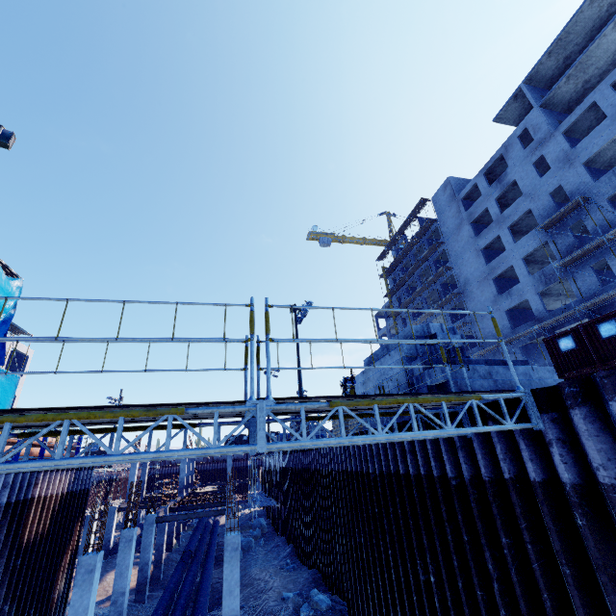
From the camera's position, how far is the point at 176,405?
3568 mm

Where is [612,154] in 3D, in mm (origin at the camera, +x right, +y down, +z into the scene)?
(25700, -12952, 25984)

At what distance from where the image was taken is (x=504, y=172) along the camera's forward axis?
33.4 metres

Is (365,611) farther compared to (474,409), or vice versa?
(365,611)

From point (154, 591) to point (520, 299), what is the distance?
39203 millimetres

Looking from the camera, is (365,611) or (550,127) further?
(550,127)

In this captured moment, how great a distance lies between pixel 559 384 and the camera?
4.25 m

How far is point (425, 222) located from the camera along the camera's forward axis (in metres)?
44.4

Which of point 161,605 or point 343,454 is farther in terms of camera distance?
point 161,605

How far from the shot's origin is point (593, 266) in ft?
87.4

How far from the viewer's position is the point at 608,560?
3691 millimetres

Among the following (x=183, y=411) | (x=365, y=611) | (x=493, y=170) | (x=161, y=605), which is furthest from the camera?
(x=493, y=170)

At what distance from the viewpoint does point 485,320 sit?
116 ft

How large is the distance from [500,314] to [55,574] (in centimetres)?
3934

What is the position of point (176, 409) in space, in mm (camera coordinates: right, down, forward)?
(-1476, 1141, 3461)

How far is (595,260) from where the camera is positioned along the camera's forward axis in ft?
81.5

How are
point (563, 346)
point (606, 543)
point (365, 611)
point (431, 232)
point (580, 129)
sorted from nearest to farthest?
point (606, 543)
point (365, 611)
point (563, 346)
point (580, 129)
point (431, 232)

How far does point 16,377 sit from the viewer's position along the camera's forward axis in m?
27.6

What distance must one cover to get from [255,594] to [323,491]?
668 cm

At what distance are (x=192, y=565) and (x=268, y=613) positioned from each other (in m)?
9.14

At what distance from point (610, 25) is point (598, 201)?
13.9 metres

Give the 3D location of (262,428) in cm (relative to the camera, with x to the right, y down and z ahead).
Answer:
(-52, 139, 353)

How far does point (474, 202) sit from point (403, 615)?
44.2 m
